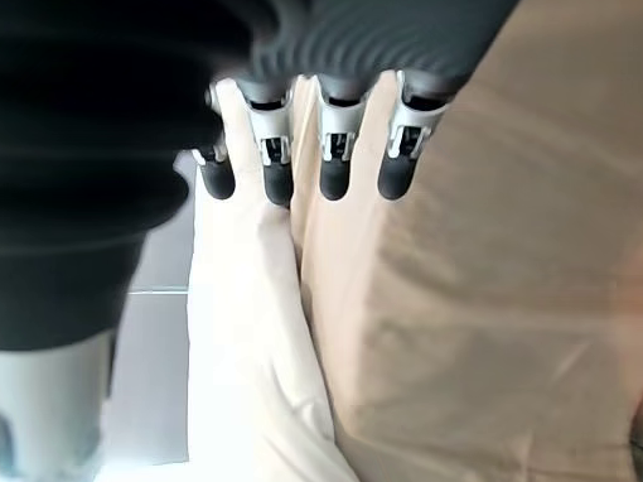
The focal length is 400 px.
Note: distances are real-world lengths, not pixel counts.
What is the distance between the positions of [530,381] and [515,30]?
1.069ft

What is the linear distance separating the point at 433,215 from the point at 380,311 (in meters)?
0.10

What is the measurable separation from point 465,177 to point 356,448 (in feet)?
0.90

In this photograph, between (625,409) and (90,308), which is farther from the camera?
(625,409)

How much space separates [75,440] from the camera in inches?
2.49

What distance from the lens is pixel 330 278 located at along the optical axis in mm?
403

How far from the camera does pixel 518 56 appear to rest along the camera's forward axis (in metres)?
0.33

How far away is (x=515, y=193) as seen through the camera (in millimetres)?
362

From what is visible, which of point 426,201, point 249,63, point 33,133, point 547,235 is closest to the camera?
point 33,133

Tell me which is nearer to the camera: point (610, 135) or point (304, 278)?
point (610, 135)

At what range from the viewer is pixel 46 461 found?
0.201 ft

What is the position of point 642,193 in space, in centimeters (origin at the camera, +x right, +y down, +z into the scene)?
(28.8, -4.2, 39.9)

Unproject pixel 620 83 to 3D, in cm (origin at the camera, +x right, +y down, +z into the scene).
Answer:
(23.9, -12.6, 35.8)

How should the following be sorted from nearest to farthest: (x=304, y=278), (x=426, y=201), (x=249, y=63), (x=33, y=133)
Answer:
(x=33, y=133) < (x=249, y=63) < (x=426, y=201) < (x=304, y=278)

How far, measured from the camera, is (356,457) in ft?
1.29

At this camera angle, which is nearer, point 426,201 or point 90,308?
point 90,308

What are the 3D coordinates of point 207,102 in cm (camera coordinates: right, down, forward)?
(-1.8, -2.2, 6.2)

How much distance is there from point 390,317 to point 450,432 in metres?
0.15

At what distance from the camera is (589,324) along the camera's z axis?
42.5cm

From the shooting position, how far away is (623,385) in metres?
0.47

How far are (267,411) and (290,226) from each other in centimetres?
21.2

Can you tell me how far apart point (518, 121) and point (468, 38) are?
0.958ft

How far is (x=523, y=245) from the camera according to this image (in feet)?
1.25
